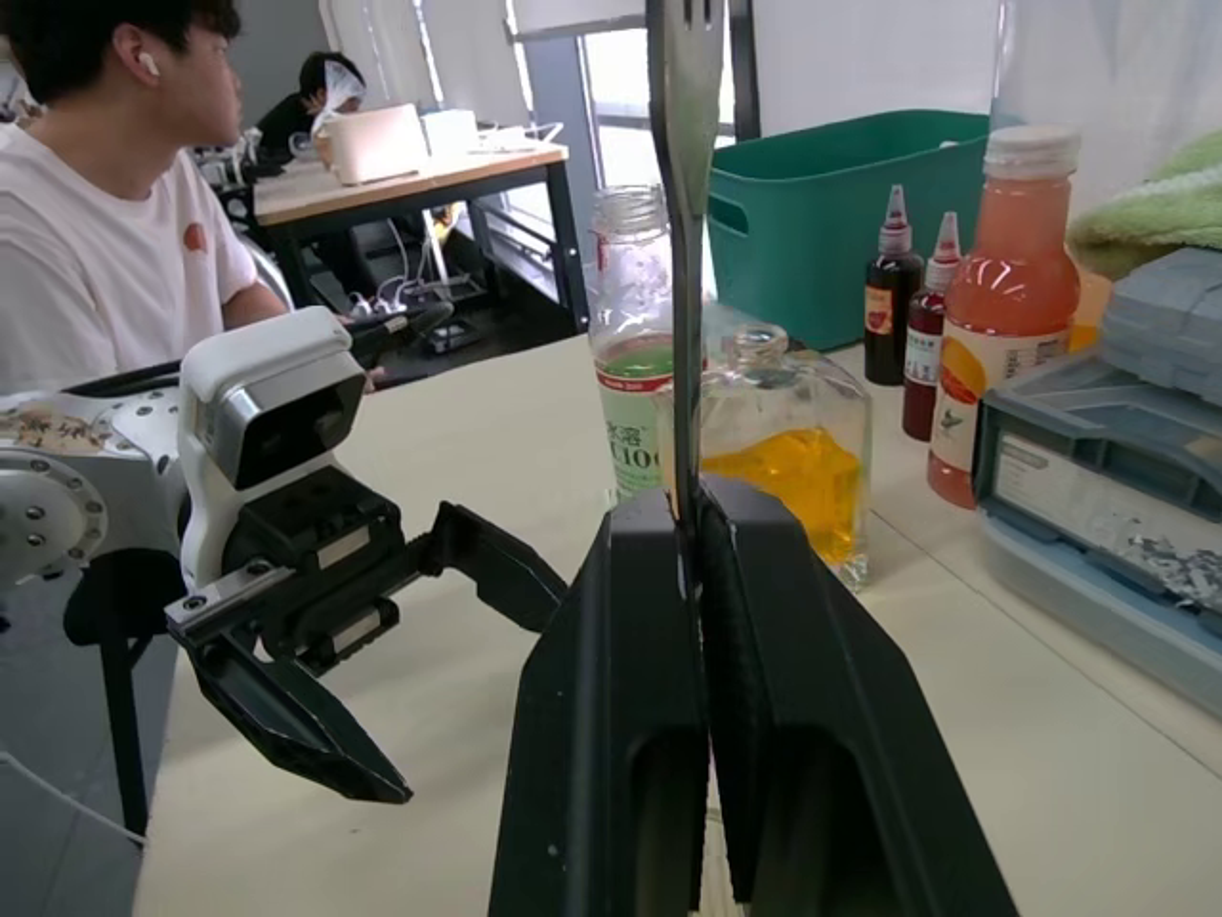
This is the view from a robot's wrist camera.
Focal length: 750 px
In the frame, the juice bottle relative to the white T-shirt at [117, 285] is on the right.
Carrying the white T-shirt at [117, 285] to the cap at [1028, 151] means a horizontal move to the right in the frame.
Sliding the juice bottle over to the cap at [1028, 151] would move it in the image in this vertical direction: up.
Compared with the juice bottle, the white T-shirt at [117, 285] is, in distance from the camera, farther.
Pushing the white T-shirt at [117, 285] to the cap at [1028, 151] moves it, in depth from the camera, closer
